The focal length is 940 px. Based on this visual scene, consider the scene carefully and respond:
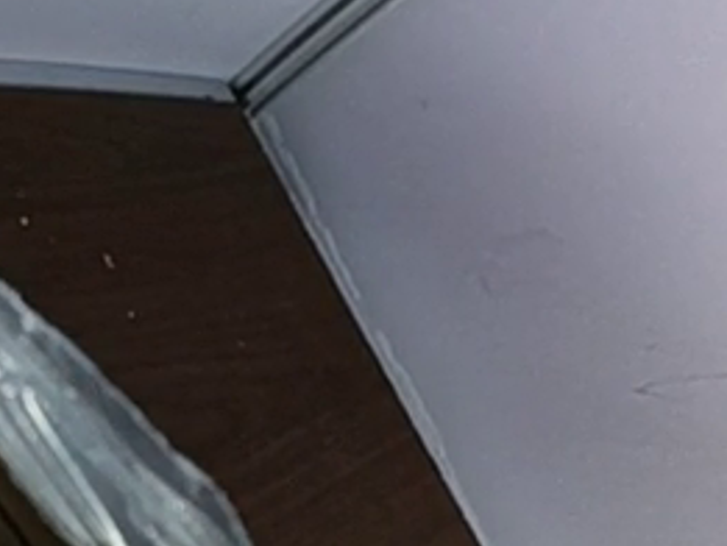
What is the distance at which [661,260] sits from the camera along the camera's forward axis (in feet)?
2.165

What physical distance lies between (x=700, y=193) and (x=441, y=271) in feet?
0.703

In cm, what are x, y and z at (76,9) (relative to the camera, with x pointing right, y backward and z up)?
(-18.8, -58.4, 17.5)

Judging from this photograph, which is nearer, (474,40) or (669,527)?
(669,527)

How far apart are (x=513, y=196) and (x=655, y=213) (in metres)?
0.111

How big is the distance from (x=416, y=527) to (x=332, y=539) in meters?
0.091

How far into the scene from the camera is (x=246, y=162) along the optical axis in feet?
2.379

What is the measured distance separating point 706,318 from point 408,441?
0.237 meters

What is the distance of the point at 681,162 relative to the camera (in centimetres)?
64.9

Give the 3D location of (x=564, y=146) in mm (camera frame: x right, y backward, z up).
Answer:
(150, -691, 96)

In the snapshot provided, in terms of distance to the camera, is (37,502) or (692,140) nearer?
(37,502)

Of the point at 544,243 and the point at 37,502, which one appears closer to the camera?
the point at 37,502

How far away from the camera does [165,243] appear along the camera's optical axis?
600 mm

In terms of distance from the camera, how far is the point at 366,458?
2.079 ft

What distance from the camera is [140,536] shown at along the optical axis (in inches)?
3.64

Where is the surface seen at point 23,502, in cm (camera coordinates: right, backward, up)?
(-3.7, -9.5, -2.4)

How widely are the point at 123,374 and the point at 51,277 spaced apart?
68 millimetres

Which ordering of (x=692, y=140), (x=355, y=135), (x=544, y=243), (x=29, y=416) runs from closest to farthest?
(x=29, y=416)
(x=692, y=140)
(x=544, y=243)
(x=355, y=135)

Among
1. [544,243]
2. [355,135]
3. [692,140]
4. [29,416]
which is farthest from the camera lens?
[355,135]

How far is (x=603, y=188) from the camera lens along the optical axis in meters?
0.678

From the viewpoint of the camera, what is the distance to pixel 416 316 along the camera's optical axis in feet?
2.487

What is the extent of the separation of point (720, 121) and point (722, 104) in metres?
0.012

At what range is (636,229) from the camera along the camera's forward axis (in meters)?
0.667
